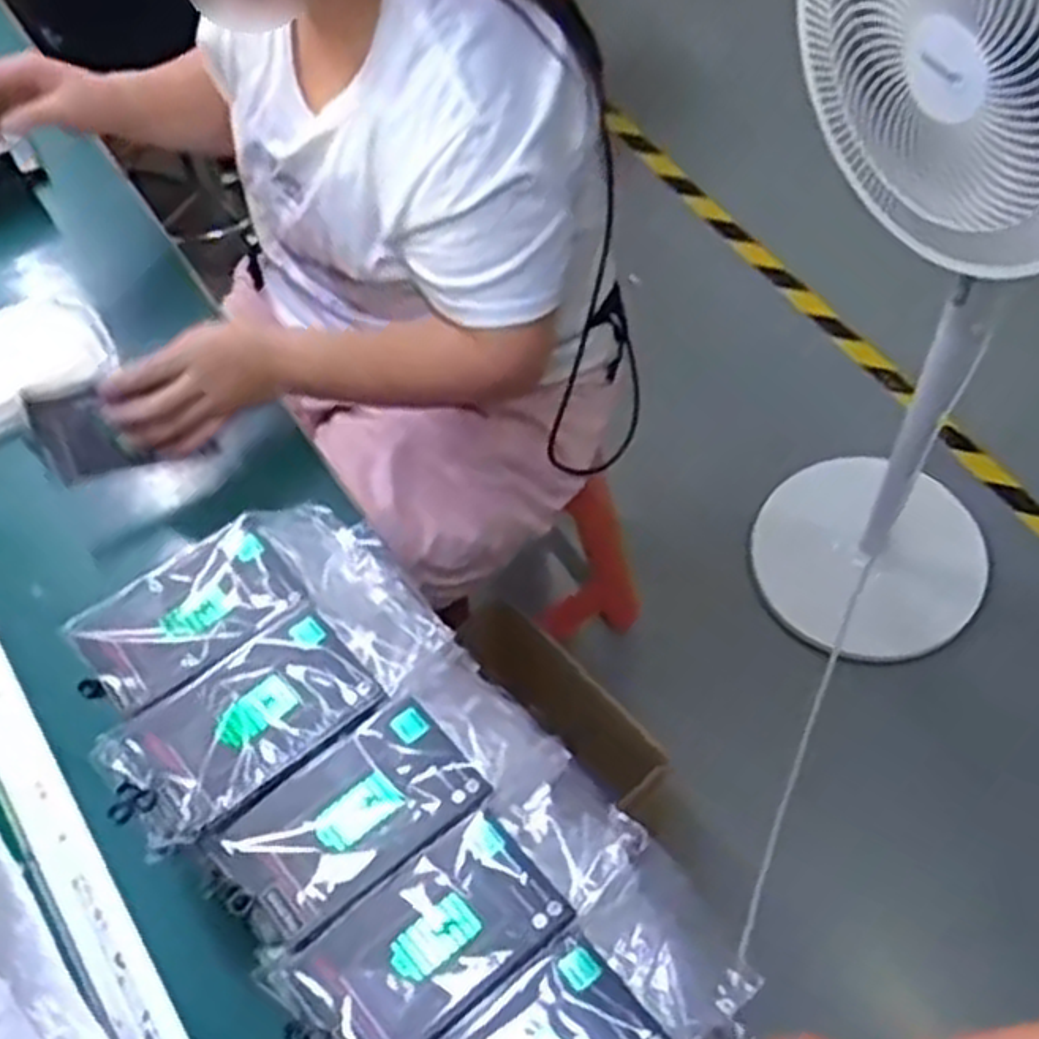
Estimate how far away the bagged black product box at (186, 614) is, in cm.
70.4
